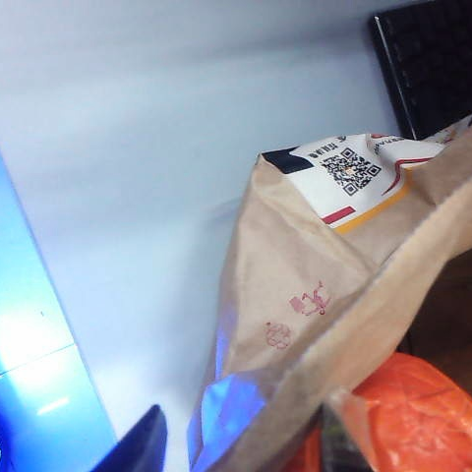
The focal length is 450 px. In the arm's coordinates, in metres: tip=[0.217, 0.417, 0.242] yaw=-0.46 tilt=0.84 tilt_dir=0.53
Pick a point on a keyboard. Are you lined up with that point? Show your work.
Keyboard: pixel (455, 58)
Going straight down, the gripper lands at: (91, 327)
Error right in the picture ~ 0.284 m
Error up in the picture ~ 0.237 m
Picture right, in the arm's axes = (cos(yaw), sin(yaw)) = (cos(-0.46), sin(-0.46)) = (0.896, -0.444)
Picture up, in the arm's axes = (-sin(yaw), cos(yaw)) = (0.444, 0.896)
Move = error right * picture right + error up * picture up = 0.284 * (0.896, -0.444) + 0.237 * (0.444, 0.896) = (0.360, 0.086) m
New position = tip + move = (0.217, 0.417) + (0.360, 0.086) = (0.577, 0.503) m
Distance to move = sqrt(0.360**2 + 0.086**2) = 0.370 m
Lined up (within 0.02 m)? 0.370 >= 0.02, so no
